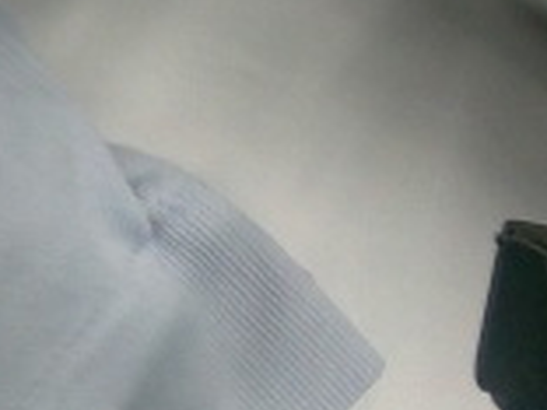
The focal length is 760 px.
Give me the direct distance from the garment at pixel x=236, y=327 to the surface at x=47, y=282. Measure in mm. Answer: Approximately 43 millimetres.
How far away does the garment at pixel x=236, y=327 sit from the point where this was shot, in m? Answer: The depth is 0.169 metres.
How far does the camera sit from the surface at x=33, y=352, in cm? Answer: 14.7 centimetres, roughly.
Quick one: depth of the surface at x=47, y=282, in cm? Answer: Depth: 15.3 centimetres.
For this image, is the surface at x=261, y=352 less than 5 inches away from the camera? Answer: no
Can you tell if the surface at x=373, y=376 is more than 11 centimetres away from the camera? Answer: yes
